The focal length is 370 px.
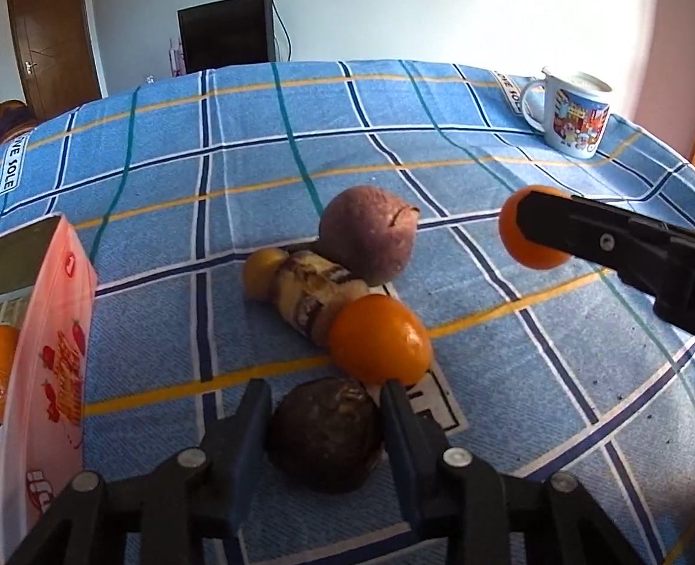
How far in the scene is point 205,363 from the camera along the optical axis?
0.144 metres

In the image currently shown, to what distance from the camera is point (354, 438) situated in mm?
102

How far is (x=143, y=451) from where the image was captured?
11.2 cm

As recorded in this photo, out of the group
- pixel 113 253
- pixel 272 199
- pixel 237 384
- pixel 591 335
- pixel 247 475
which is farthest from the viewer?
pixel 272 199

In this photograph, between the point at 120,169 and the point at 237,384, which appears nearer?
the point at 237,384

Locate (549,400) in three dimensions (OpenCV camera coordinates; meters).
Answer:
(0.090, 0.051, 0.137)

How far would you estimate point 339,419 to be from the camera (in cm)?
10.5

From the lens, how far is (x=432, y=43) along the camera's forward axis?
1084mm

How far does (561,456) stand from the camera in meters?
0.117

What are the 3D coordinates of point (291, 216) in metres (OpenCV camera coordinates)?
(-0.035, -0.042, 0.226)

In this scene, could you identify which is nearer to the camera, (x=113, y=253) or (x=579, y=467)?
(x=579, y=467)

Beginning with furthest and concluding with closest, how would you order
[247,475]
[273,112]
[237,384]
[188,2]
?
1. [188,2]
2. [273,112]
3. [237,384]
4. [247,475]

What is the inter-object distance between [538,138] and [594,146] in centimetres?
7.6

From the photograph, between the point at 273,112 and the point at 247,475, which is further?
the point at 273,112

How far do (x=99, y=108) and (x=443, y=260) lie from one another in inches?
14.71

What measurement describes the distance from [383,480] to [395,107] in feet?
1.166

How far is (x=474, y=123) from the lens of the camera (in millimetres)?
373

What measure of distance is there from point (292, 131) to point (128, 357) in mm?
253

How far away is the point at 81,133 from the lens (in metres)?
0.278

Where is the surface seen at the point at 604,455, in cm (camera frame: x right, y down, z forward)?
(11.3, 7.2, 11.5)

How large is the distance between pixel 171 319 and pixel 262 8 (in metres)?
1.544

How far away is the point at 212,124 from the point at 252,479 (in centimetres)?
32.0

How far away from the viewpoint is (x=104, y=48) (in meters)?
2.564
